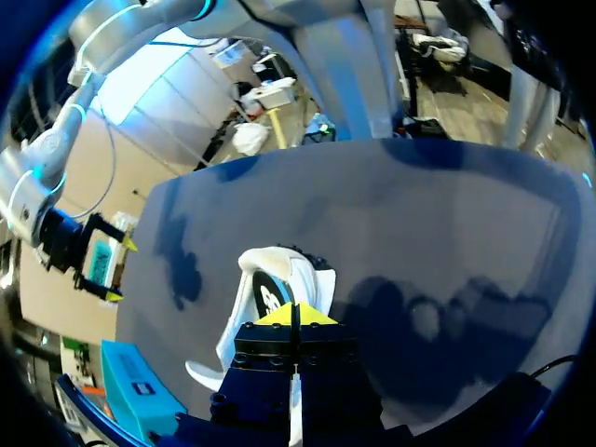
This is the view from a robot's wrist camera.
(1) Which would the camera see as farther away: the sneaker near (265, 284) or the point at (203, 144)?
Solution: point at (203, 144)
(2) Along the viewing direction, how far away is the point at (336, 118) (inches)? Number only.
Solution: 25.3
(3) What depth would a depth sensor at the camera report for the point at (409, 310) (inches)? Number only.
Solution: 7.7
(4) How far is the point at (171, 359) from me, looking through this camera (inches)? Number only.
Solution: 12.7
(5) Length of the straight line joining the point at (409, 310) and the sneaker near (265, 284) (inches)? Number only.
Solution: 6.9
